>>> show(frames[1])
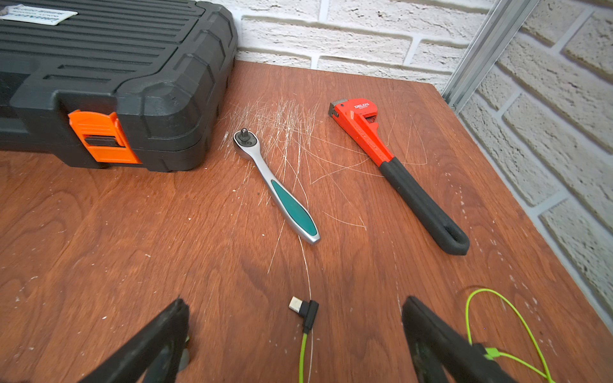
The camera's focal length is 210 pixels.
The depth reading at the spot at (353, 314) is 15.7 centimeters.
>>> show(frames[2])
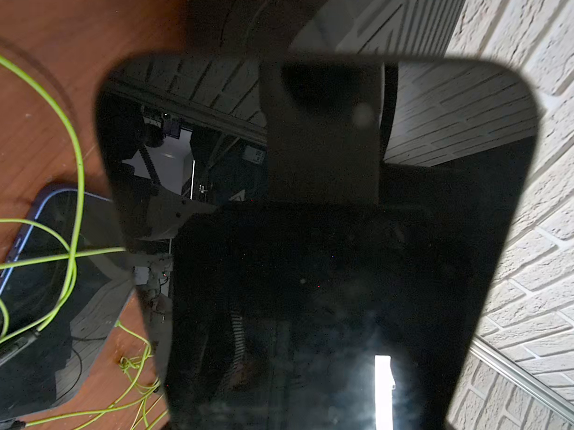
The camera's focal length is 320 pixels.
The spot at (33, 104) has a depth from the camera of 14.5 centimeters.
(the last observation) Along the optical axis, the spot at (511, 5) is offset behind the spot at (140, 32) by 16.8 centimeters.
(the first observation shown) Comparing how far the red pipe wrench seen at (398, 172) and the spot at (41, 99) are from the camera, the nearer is the spot at (41, 99).
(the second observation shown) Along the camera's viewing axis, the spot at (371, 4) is 16.7 centimeters out.
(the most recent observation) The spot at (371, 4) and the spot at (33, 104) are 16.0 centimeters apart.
